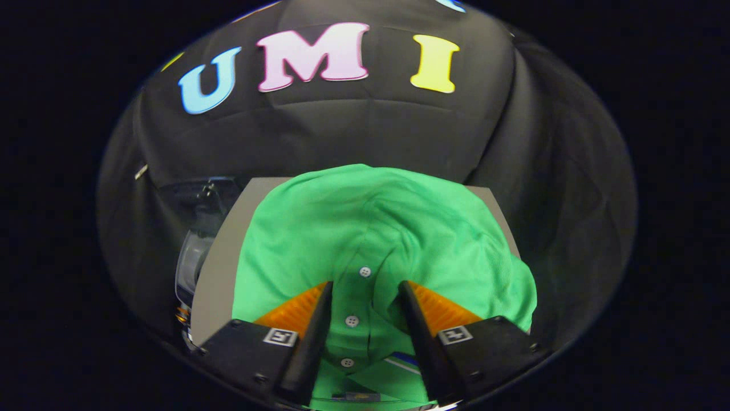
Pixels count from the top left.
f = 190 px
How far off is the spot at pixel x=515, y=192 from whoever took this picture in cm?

62.0 cm

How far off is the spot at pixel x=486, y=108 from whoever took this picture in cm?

52.1 cm

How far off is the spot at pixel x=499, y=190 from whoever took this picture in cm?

69.2 cm

